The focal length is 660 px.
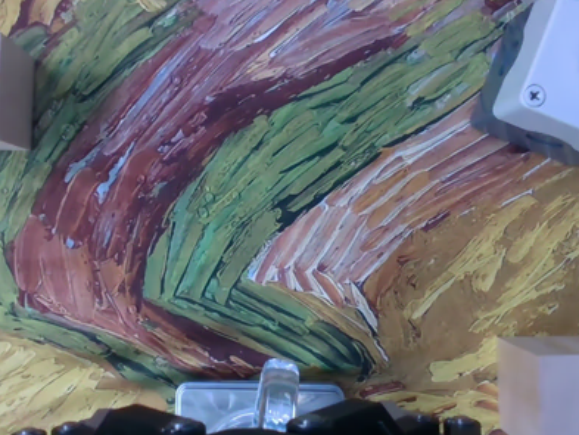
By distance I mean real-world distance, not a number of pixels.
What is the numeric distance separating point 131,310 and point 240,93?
15.5 centimetres

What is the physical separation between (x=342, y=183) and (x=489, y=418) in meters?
0.177

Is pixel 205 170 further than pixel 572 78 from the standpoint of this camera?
Yes

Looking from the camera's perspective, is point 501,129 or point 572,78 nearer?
point 572,78

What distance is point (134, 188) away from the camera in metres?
0.420

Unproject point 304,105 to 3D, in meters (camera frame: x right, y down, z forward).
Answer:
(0.009, -0.072, 0.428)

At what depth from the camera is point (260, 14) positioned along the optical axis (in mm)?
427

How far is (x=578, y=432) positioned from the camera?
0.375m

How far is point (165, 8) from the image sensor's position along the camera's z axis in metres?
0.422

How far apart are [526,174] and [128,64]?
0.265 meters

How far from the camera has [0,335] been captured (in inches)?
16.28

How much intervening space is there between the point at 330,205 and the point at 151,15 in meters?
0.167

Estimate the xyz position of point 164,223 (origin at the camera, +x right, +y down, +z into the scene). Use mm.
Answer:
(-80, 4, 422)

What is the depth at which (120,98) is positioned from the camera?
16.54 inches

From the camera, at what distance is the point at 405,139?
43.2cm

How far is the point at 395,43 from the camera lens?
432 millimetres

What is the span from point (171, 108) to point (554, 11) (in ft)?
0.743

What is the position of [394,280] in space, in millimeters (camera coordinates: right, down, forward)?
(67, 41, 431)

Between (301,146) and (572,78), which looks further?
(301,146)

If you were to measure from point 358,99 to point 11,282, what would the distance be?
0.250m

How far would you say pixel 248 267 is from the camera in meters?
0.425
